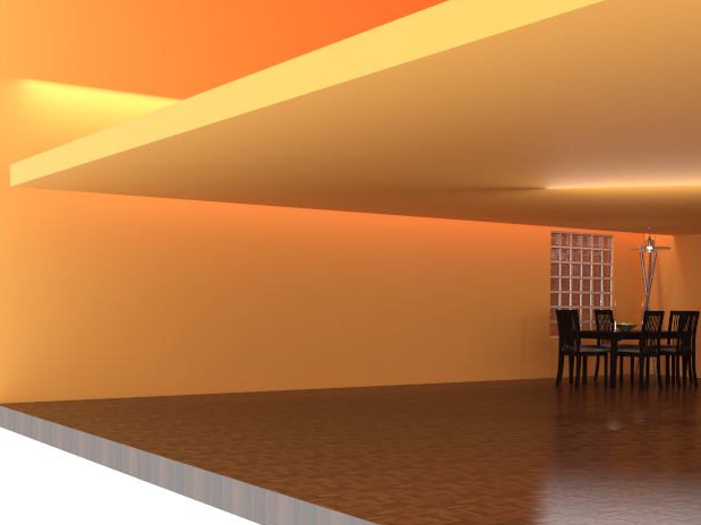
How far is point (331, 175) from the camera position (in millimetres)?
6942

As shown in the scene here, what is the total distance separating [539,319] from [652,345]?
1.28m

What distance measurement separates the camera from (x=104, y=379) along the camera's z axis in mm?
8585

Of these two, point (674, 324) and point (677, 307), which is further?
point (677, 307)

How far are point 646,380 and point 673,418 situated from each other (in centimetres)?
331

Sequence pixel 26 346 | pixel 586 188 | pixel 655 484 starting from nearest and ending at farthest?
1. pixel 655 484
2. pixel 586 188
3. pixel 26 346

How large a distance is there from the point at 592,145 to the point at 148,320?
4671mm

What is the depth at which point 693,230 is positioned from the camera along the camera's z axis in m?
11.4

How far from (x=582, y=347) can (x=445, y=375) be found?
4.85 feet

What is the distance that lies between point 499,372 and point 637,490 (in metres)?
6.71

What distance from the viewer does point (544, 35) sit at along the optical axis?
3324mm

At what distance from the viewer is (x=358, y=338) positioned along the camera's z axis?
10111 mm

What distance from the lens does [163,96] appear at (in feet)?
29.5

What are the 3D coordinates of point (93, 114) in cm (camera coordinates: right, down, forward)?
(-219, -125, 861)

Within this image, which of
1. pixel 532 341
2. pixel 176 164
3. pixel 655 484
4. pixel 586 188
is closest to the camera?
pixel 655 484

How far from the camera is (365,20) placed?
33.7 feet

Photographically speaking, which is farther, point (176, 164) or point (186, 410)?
point (186, 410)

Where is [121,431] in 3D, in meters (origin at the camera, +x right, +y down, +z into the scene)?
(-1.47, 1.09, 6.39)

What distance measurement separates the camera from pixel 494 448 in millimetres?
5794

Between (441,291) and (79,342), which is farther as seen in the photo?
(441,291)

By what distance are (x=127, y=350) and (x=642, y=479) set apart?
5.15 m

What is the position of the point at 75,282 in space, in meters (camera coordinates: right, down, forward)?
(-2.32, 0.17, 8.47)

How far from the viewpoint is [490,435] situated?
641cm
